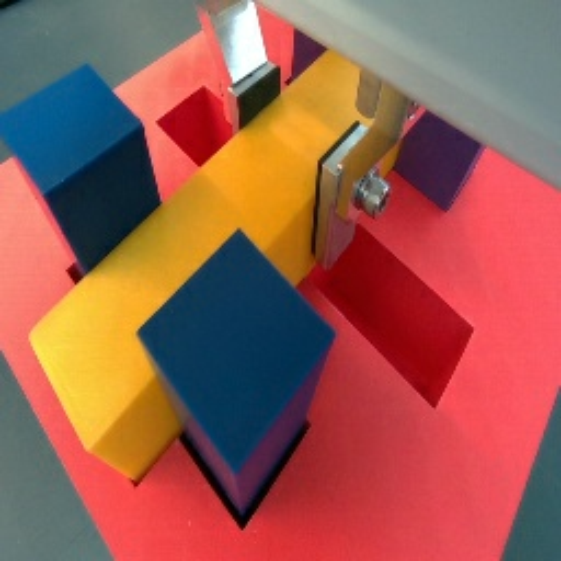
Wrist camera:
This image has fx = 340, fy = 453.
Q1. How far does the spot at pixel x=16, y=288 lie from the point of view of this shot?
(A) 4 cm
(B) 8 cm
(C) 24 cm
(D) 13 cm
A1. D

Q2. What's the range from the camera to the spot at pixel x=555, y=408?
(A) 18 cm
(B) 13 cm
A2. A

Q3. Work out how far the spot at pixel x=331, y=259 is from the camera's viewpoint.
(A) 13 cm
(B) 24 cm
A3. A

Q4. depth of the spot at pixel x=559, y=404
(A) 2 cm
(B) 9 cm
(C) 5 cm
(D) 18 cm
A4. D

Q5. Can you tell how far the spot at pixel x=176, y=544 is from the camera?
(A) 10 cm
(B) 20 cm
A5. A

